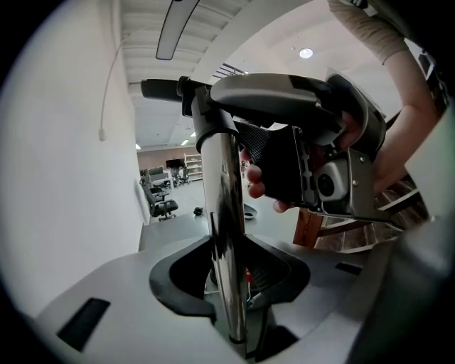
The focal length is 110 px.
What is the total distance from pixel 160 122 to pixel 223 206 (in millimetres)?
4514

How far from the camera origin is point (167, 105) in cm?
224.1

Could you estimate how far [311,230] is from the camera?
0.576 meters

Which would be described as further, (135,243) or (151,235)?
(151,235)

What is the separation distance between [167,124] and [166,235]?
12.916 ft

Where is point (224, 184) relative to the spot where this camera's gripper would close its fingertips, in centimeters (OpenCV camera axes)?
(-1.0, -5.4, -1.6)

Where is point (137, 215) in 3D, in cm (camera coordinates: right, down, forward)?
(-143.4, 48.0, 141.2)

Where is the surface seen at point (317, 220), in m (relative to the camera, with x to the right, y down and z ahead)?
(0.564, 0.217, 0.537)

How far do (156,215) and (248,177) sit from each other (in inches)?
92.65

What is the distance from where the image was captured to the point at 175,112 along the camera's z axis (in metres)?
2.775

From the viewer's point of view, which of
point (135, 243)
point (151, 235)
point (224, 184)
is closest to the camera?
point (224, 184)

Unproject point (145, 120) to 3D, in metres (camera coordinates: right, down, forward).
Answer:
(-2.664, -2.128, 2.720)

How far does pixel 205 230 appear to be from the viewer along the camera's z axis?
152.7 centimetres

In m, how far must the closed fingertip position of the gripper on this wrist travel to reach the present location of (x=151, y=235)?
1.910

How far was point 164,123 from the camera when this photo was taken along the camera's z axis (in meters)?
3.330

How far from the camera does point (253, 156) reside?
0.374 ft

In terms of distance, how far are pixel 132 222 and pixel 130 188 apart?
59.9cm

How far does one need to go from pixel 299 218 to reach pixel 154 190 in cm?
310.0

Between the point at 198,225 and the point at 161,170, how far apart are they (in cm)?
381.2

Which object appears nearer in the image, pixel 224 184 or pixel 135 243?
pixel 224 184

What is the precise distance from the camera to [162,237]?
1.355 meters

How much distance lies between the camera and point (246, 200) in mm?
2656

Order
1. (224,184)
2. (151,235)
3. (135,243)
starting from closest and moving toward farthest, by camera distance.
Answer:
(224,184) → (135,243) → (151,235)

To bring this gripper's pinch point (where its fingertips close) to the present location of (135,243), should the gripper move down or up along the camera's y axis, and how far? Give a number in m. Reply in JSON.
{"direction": "down", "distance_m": 0.632}

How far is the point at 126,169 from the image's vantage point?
132.4 centimetres

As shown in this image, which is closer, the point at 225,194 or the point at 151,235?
the point at 225,194
